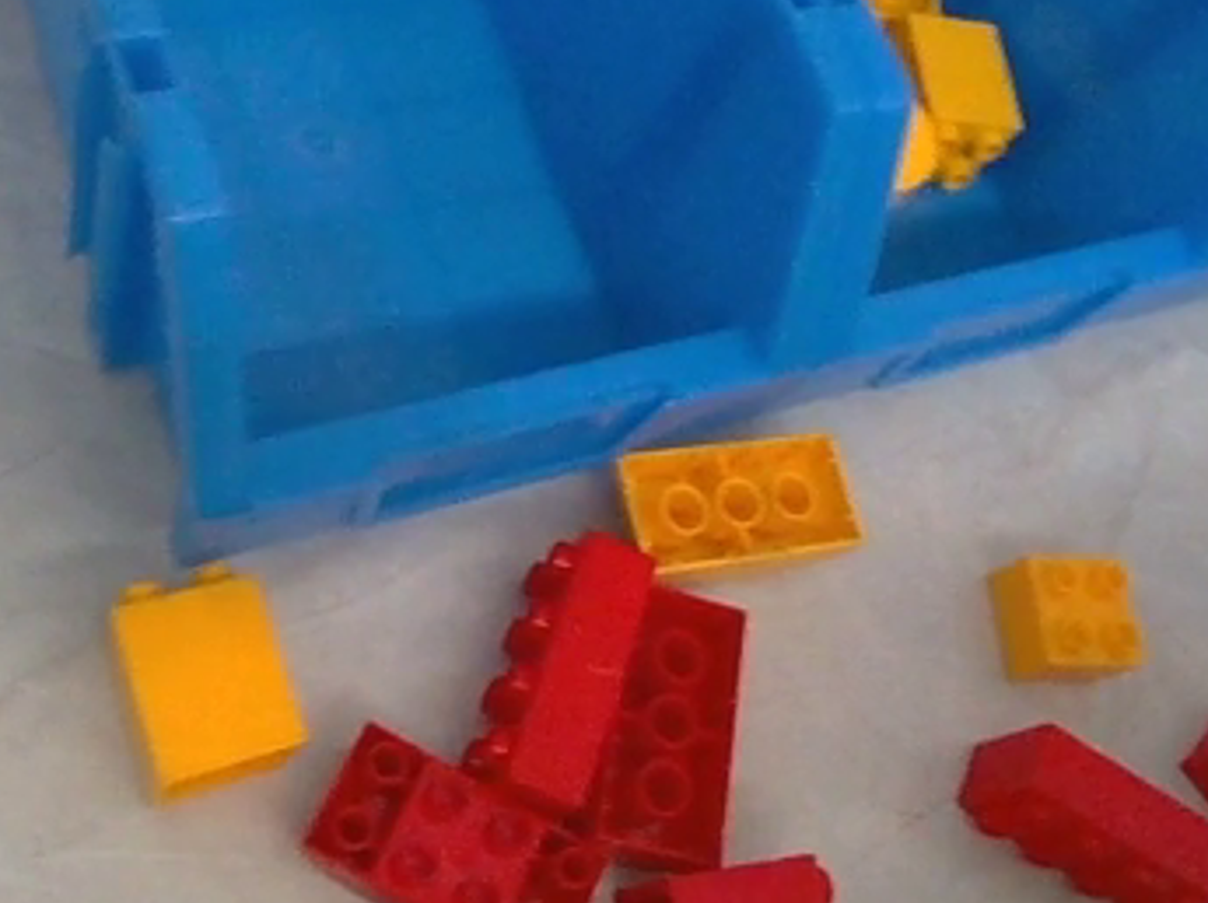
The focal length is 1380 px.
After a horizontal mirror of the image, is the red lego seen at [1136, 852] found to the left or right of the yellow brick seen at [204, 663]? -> Left
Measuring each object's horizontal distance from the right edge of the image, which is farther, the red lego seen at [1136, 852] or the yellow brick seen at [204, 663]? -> The yellow brick
